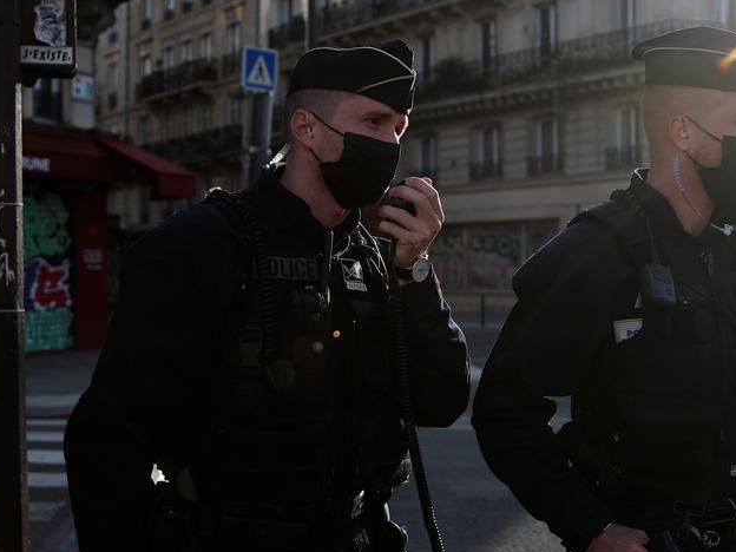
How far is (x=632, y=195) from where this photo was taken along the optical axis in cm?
243

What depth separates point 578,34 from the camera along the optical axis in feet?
111

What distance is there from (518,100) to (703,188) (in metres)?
33.6

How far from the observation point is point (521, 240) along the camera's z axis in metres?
35.6

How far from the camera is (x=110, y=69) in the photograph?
5332cm

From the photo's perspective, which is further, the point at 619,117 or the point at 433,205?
the point at 619,117

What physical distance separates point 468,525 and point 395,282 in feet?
14.7

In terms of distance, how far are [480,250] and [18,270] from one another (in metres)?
33.8

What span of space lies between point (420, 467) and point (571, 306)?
462 millimetres

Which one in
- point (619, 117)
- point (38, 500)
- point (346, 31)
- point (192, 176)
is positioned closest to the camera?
point (38, 500)

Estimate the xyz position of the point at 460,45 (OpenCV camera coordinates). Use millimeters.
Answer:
(3136, -7710, 37878)

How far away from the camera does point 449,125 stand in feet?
125

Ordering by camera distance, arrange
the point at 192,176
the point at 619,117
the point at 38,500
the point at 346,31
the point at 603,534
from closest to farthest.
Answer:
the point at 603,534
the point at 38,500
the point at 192,176
the point at 619,117
the point at 346,31

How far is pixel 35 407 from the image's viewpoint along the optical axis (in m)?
13.1

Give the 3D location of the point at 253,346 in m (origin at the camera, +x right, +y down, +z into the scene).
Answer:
(-0.22, 0.14, 2.21)

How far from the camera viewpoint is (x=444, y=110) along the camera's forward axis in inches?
1481

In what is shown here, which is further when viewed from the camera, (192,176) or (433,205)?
(192,176)

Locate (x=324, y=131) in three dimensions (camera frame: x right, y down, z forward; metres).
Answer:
(-0.09, -0.31, 2.44)

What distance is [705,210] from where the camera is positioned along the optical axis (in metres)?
2.46

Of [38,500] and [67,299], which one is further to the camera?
[67,299]

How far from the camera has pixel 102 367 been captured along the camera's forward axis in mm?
2151

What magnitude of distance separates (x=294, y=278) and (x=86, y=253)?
1911 cm

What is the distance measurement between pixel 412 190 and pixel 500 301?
111ft
